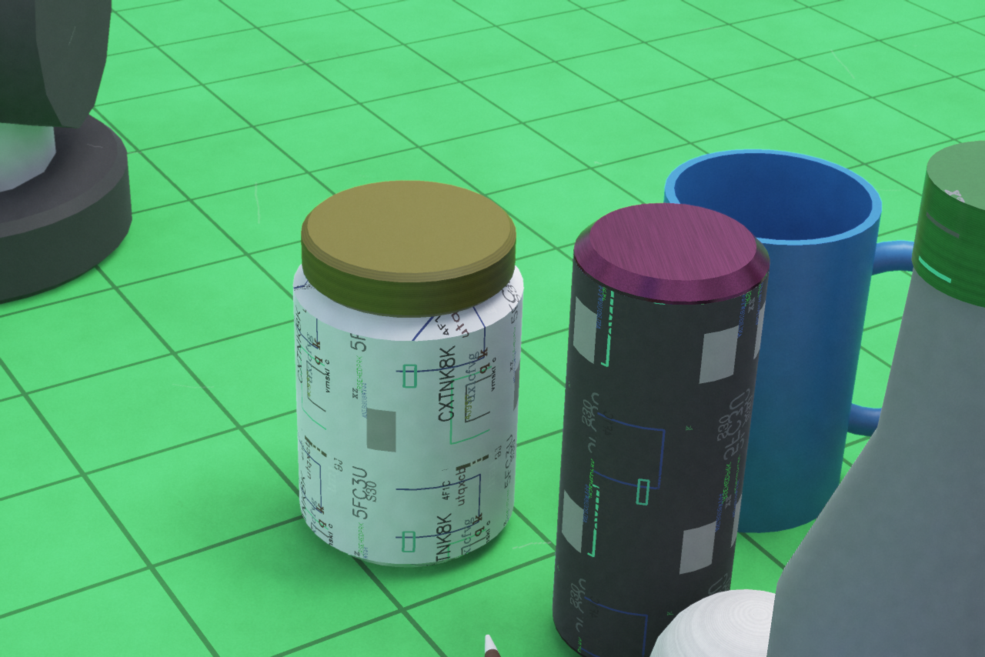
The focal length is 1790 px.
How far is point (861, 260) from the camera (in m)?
0.555
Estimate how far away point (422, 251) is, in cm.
52.8
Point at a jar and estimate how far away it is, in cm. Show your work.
Pixel: (407, 371)
Edge pixels: (408, 180), (408, 566)
Apparent size = 566 − 180 = 386 px
Real size ≈ 12.2 cm
Distance = focal length × real size / apparent size = 1790 × 12.2 / 386 = 56.6 cm
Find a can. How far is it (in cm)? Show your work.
Pixel: (654, 420)
Edge pixels: (562, 426), (748, 437)
Apparent size = √((748 − 562)² + (437 − 426)²) = 186 px
Real size ≈ 5.2 cm
Distance = focal length × real size / apparent size = 1790 × 5.2 / 186 = 50.0 cm
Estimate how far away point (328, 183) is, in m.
0.811
